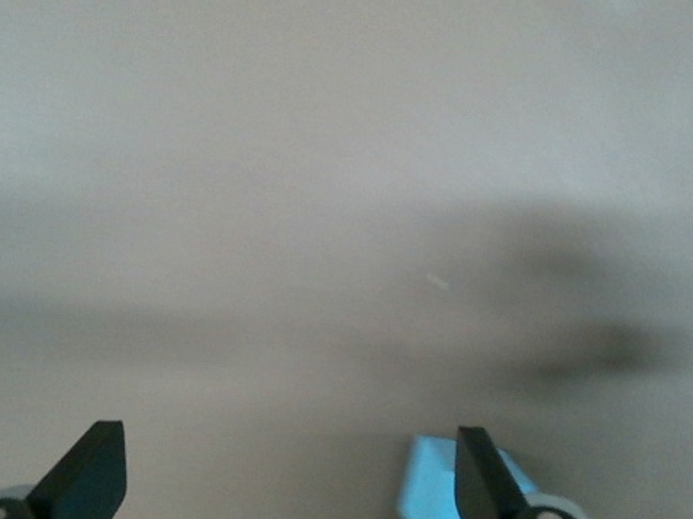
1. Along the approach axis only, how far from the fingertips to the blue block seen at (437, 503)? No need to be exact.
about 184 millimeters
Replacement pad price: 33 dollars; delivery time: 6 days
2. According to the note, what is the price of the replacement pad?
The replacement pad costs 33 dollars.
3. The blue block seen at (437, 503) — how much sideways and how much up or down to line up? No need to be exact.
right by 81 millimeters; down by 120 millimeters
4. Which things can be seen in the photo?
Two dark gripper fingers, a light blue object, a greyish surface
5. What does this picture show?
A light blue object sits behind one of two dark gripper fingers at the bottom of the view, over a plain greyish surface with soft shadows.
